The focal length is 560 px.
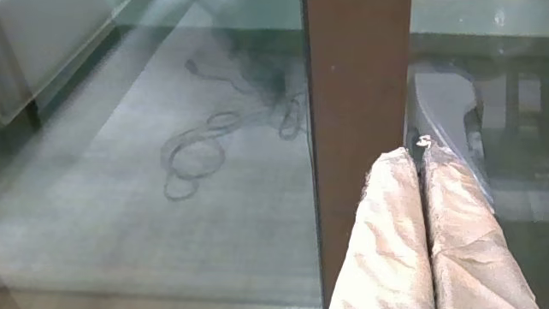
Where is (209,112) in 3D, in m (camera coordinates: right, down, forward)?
(-0.061, -0.041, 0.576)

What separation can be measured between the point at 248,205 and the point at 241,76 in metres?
0.174

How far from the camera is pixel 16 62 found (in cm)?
57.8

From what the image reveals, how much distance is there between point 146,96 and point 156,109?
17mm

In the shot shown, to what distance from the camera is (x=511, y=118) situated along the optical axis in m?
0.537

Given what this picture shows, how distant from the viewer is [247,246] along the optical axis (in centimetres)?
70.0

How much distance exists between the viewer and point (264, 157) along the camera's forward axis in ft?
1.972

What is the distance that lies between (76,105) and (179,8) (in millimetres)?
166

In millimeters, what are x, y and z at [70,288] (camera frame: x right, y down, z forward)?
(-281, 188, 819)

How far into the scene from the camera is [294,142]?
1.902 feet

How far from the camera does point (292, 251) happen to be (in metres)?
0.695

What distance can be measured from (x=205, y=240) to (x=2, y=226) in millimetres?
254

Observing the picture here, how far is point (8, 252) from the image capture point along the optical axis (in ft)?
2.562

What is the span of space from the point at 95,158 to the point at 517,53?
0.455 meters

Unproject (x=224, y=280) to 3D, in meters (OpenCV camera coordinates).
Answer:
(-0.064, 0.168, 0.752)

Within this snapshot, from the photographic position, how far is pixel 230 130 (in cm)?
58.5

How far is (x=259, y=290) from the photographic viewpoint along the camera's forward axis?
762 mm

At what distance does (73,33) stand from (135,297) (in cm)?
40.7
